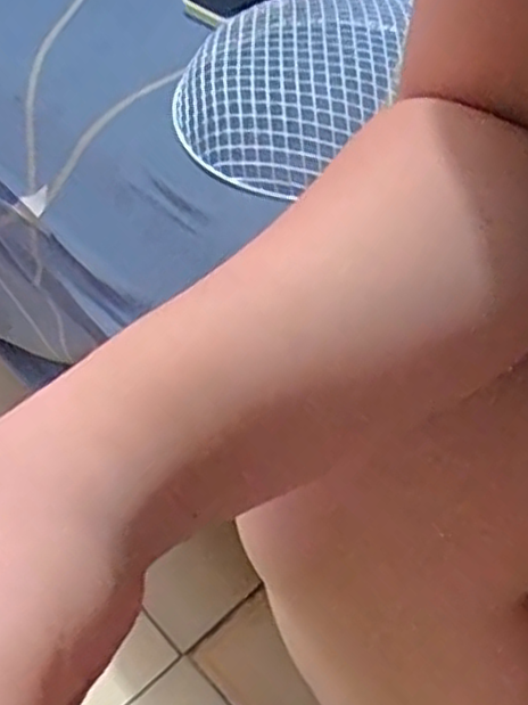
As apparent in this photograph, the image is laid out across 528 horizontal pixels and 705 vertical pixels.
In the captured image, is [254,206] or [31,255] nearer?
[254,206]

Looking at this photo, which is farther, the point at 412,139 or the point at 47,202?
the point at 47,202

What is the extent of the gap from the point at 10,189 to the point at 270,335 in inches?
21.06

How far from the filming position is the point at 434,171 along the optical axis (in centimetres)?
25.3

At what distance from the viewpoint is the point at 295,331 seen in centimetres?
20.3

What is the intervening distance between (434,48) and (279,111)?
17.9 centimetres

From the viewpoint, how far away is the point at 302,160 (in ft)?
1.498

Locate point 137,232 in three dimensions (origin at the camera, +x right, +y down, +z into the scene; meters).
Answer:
(-0.079, -0.074, 0.493)

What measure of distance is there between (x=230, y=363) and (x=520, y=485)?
195 millimetres

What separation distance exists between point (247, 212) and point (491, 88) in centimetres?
20.4

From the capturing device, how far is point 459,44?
293 millimetres

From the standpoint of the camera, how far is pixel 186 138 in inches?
19.61

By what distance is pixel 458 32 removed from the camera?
29.1 cm

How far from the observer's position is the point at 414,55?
0.298 m

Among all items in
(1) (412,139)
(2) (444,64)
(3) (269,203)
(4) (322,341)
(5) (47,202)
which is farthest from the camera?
(5) (47,202)

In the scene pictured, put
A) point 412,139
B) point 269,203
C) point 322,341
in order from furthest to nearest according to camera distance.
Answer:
point 269,203 > point 412,139 > point 322,341

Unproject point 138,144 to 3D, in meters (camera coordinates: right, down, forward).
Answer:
(-0.082, -0.136, 0.518)

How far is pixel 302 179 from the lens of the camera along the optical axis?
0.458m

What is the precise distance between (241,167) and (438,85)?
18.9 centimetres

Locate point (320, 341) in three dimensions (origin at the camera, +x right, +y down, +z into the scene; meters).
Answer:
(0.014, -0.003, 0.205)

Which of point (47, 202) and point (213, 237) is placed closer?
point (213, 237)

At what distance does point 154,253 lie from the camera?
485mm
